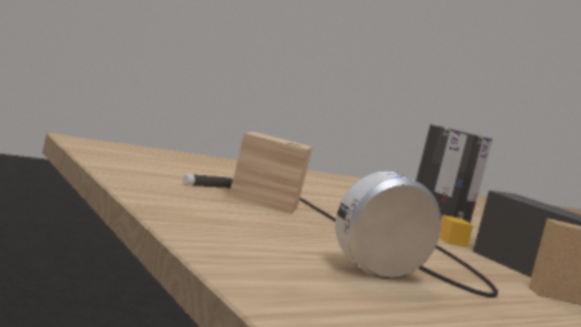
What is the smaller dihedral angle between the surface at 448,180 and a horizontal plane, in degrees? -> 90
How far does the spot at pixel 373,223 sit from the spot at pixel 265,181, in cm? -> 20.3
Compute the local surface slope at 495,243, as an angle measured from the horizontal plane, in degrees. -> 90
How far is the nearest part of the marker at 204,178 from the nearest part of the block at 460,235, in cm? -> 24.4
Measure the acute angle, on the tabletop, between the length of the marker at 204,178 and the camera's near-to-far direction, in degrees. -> 45
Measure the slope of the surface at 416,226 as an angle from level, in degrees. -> 90
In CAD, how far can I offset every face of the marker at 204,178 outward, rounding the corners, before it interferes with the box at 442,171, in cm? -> 22.3
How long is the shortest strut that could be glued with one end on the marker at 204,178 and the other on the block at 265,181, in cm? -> 1.0
